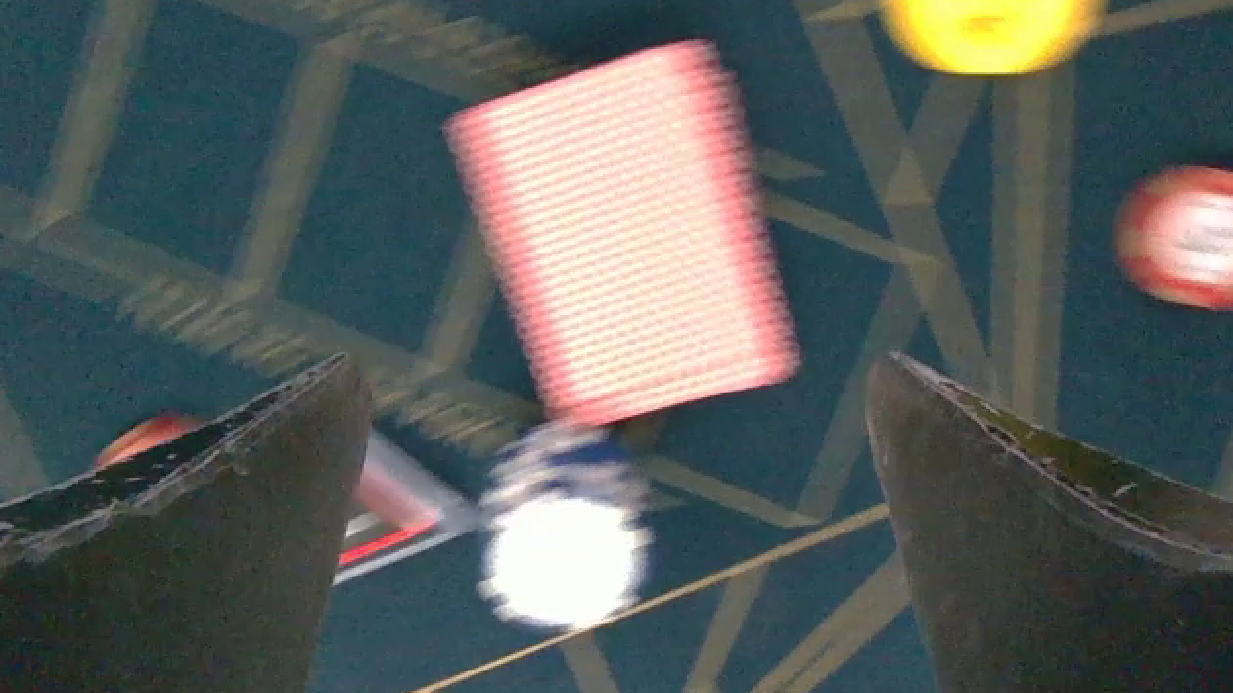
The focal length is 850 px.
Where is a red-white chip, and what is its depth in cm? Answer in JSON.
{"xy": [1206, 220], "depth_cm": 23.9}
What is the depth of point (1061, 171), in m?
0.248
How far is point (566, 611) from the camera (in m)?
0.233
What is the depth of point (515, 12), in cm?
24.7
